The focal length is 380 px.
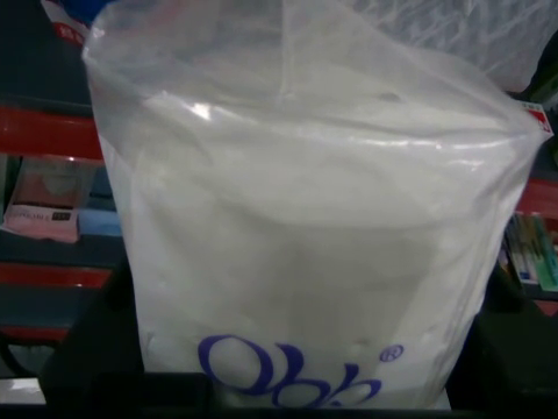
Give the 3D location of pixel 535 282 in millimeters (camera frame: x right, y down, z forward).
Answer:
(543, 155, 837)

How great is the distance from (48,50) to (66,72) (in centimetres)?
2.8

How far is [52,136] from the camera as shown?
29.3cm

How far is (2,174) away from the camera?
2.004 feet

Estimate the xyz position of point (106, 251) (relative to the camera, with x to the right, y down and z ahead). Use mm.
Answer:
(-302, 74, 657)

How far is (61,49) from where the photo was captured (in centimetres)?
30.6

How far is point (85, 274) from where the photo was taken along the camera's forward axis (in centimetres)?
64.7

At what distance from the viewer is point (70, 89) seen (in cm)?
29.2

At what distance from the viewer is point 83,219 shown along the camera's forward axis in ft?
2.100

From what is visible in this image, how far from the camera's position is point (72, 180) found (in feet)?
2.154

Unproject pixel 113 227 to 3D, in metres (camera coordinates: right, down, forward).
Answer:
(-0.288, 0.032, 0.654)

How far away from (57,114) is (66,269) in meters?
0.435

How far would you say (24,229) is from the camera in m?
0.619

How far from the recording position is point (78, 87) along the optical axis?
29.4 centimetres

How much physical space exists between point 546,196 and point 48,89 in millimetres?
459

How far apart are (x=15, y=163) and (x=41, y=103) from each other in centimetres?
44.8
